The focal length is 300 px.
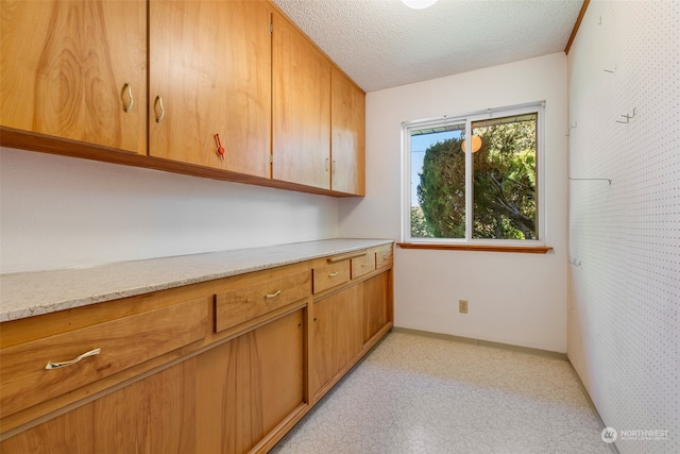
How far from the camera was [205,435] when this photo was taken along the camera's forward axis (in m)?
1.05

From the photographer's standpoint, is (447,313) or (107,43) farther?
(447,313)

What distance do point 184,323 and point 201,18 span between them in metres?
1.26

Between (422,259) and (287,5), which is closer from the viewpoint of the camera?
(287,5)

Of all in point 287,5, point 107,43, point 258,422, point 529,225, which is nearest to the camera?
point 107,43

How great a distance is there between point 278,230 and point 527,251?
1956 millimetres

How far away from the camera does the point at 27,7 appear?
80cm

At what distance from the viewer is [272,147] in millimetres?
1712

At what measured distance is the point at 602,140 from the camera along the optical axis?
1.53 metres

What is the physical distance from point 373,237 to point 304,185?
1117 mm

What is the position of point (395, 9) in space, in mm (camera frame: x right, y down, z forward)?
(331, -1293, 1752)

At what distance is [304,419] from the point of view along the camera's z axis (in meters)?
1.58

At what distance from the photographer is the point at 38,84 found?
0.82 meters

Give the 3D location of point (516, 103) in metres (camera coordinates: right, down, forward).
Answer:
(1.43, -0.99, 2.38)

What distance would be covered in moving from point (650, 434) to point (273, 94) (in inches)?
87.8

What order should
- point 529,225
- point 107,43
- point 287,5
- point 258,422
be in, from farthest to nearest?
point 529,225
point 287,5
point 258,422
point 107,43

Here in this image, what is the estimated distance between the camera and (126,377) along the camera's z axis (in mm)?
808

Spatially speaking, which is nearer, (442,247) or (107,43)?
(107,43)

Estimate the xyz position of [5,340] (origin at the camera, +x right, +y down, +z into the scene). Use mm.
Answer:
(-674, 229, 595)

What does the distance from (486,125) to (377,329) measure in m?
2.00

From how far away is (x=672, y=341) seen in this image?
95 centimetres

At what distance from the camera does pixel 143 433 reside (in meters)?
0.87

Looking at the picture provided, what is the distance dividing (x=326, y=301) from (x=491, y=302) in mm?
1535
